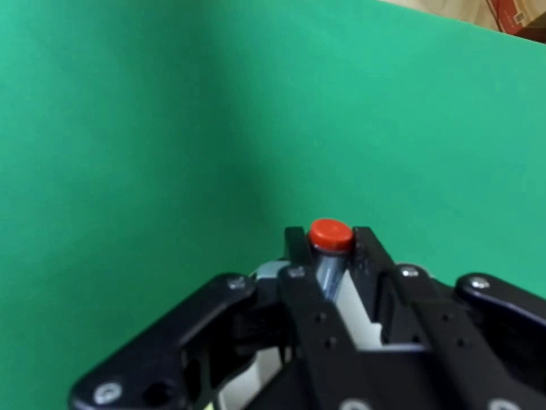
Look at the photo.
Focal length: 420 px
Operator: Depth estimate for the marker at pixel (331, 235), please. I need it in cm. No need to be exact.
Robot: 16cm
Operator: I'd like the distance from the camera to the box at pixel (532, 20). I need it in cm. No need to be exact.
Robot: 214cm
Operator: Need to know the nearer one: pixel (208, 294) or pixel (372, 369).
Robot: pixel (372, 369)
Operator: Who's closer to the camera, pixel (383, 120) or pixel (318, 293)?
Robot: pixel (318, 293)
